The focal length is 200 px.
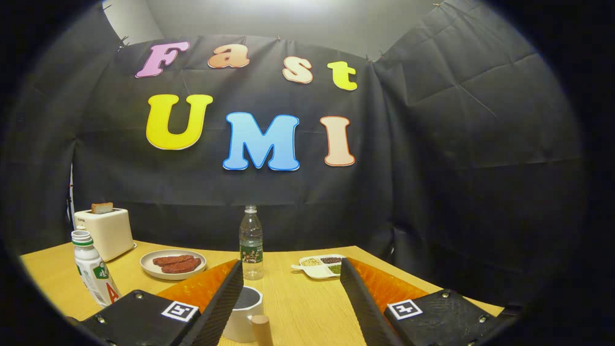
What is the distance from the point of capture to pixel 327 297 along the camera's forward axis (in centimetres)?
35.4

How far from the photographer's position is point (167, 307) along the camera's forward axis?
0.052 meters

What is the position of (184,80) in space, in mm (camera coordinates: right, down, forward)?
(-604, -548, 767)

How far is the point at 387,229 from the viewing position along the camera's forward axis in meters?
1.025

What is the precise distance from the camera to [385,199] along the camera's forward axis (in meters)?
1.029

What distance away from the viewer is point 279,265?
1.769ft

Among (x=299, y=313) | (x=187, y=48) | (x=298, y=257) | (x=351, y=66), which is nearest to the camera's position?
(x=299, y=313)

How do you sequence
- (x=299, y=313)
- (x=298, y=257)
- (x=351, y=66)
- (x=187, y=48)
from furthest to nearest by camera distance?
(x=351, y=66)
(x=187, y=48)
(x=298, y=257)
(x=299, y=313)

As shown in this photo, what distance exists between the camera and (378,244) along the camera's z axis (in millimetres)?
1017

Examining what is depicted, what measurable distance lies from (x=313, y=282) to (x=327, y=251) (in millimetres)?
269

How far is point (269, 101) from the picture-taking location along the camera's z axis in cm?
93.1

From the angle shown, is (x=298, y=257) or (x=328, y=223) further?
(x=328, y=223)

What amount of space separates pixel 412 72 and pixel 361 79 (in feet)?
1.189

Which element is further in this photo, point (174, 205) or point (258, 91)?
point (258, 91)

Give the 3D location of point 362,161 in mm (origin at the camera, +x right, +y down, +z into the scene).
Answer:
(293, -73, 1046)

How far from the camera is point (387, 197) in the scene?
1.032 meters

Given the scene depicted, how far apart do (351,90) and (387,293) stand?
1226 mm

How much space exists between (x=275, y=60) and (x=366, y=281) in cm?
121.8

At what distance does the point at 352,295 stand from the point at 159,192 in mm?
876

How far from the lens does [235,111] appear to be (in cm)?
86.0

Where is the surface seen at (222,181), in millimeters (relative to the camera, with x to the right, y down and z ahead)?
(-362, 39, 806)

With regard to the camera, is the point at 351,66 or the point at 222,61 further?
the point at 351,66

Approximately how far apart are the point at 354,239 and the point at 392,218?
10.04 inches
